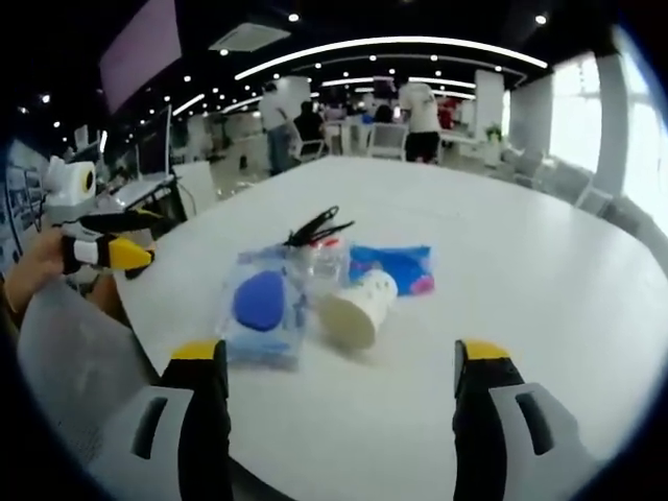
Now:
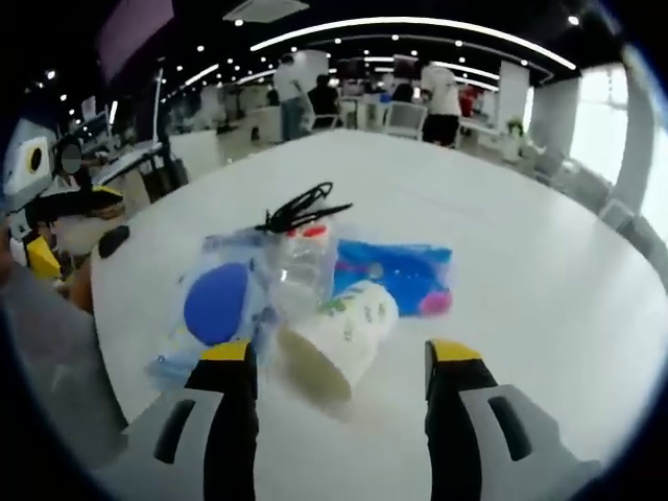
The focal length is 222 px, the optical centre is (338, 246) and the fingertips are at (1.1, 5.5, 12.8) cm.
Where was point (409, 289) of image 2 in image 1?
[402, 277]
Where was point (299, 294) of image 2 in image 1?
[325, 286]
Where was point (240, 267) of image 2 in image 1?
[275, 273]
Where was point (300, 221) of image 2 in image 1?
[318, 236]
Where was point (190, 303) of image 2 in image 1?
[237, 302]
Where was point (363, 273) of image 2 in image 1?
[368, 268]
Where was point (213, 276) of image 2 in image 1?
[254, 281]
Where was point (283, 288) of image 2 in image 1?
[314, 283]
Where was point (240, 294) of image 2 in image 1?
[280, 291]
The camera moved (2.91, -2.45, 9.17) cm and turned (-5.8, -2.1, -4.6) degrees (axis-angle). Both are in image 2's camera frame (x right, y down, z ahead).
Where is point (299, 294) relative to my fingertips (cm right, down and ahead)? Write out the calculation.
In image 1: (325, 286)
Lens distortion: small
With the camera's turn undone = (325, 286) rotated by (5.8, 2.1, 4.6) degrees = (331, 262)
Shift in x = 331 - 299 = 32 px
Pixels from centre = 331 - 338 = -7 px
Depth = (focal length · move right - pixels from centre · move ahead) / shift = (222 · 2.91 - (-7) · 9.17) / 32 = (646.02 - (-64.19)) / 32 = 710.21 / 32 = 22.2 cm
Right of the camera ≈ -4.1 cm
Down from the camera ≈ 5.0 cm
Offset = (right, down, depth) - fingertips = (-4.1, 5.0, 22.2) - (1.1, 5.5, 12.8) = (-5.2, -0.5, 9.4) cm
Is that point where the fingertips would close? no
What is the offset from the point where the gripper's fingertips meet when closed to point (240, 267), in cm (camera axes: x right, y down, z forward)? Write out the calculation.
In image 1: (275, 273)
Lens distortion: too large to triangulate
Depth by eye ≈ 24.7 cm
Right of the camera ≈ -11.8 cm
Down from the camera ≈ 2.6 cm
Offset = (right, down, depth) - fingertips = (-11.8, 2.6, 24.7) - (1.1, 5.5, 12.8) = (-12.9, -2.9, 11.9) cm
Is that point where the fingertips would close? no
